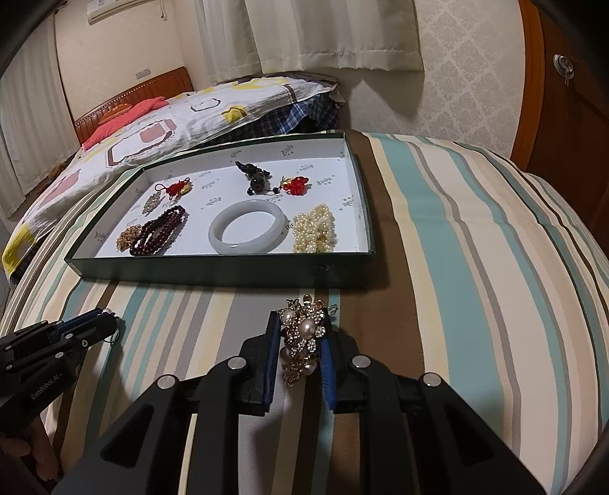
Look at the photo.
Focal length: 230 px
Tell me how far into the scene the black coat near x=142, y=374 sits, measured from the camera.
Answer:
There isn't a black coat in this view.
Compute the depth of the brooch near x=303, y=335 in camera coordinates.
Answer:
It's 105 mm away.
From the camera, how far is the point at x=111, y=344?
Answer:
The point at x=111, y=344 sits about 140 mm away.
